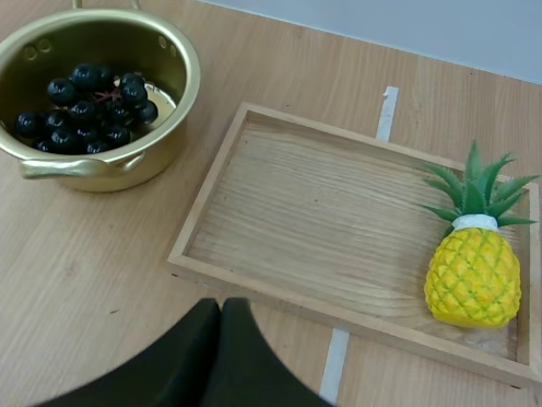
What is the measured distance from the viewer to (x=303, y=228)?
1.098 ft

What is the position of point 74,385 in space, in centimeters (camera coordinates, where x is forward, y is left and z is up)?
(28.0, 13.0, -12.1)

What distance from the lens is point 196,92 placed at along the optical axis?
0.319 metres

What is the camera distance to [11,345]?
290mm

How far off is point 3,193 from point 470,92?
1.452 feet

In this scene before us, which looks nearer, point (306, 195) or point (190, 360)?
point (190, 360)

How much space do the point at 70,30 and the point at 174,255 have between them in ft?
0.714

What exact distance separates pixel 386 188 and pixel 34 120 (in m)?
0.282

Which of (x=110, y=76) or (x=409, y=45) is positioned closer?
(x=110, y=76)

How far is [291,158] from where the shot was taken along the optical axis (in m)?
0.366

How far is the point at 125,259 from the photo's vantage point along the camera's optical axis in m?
0.324

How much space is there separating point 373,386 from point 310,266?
0.304 feet

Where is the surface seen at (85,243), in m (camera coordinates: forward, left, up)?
(0.329, 0.144, -0.031)

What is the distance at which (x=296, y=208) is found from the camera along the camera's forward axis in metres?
0.343

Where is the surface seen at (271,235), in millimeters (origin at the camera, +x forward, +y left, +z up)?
(330, 0, -25)

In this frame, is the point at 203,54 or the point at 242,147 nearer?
the point at 242,147

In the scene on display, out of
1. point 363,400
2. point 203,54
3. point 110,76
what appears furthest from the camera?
point 203,54

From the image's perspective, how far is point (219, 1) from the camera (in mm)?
473

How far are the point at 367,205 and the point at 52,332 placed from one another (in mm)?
253

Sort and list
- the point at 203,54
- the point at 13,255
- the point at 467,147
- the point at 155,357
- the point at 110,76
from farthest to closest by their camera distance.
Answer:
the point at 203,54 → the point at 467,147 → the point at 110,76 → the point at 13,255 → the point at 155,357

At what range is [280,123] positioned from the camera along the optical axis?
371mm

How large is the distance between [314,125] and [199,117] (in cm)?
10.9

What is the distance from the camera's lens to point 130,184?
13.40 inches
